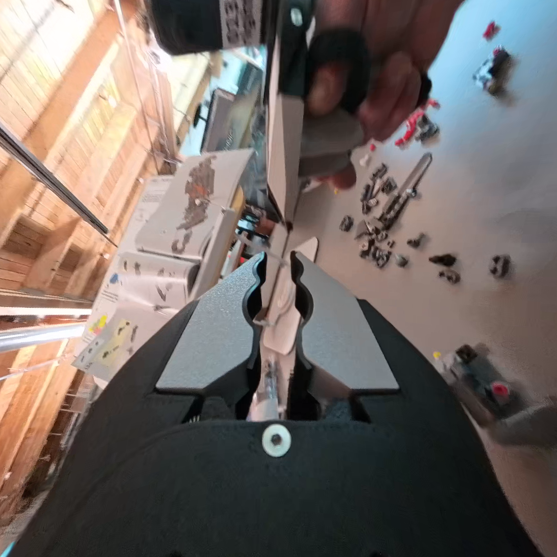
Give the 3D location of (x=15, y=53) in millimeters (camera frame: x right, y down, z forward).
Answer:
(-2747, -2344, 2438)

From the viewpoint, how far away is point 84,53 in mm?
3222

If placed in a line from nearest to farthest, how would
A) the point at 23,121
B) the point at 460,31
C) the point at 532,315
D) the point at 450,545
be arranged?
the point at 450,545
the point at 532,315
the point at 460,31
the point at 23,121

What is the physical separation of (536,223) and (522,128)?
0.080 meters

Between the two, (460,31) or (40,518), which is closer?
(40,518)

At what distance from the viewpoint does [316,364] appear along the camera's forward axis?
69 millimetres

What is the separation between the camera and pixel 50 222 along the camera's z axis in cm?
373.3

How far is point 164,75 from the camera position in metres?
4.432

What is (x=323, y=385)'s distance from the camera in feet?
0.220

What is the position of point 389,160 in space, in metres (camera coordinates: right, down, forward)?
(0.145, -0.155, 0.306)

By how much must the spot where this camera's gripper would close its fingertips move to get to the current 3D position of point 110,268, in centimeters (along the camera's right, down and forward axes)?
(-37.7, -0.6, 37.2)

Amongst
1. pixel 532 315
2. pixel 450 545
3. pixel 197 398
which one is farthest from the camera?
pixel 532 315

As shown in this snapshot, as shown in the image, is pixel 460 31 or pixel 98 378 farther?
pixel 98 378

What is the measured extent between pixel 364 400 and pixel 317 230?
1.366 ft

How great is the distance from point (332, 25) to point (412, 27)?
0.077 metres

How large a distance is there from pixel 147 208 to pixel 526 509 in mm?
646

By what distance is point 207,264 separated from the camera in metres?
0.382

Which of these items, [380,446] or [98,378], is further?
[98,378]

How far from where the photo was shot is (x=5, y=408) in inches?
158.94

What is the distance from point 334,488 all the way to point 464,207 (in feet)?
0.728

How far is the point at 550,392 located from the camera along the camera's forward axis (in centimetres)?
11.4

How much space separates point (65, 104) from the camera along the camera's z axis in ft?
10.030

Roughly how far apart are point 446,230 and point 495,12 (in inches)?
8.79

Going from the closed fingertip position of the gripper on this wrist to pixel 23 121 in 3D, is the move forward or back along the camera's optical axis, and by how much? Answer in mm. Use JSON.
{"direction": "forward", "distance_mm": 2625}

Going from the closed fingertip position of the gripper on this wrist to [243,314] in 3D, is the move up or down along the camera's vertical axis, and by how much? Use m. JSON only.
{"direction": "down", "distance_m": 0.029}

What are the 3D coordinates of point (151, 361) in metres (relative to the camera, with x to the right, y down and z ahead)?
(-0.038, 0.025, 0.070)

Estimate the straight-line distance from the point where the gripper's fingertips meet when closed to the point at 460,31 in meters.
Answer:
0.344
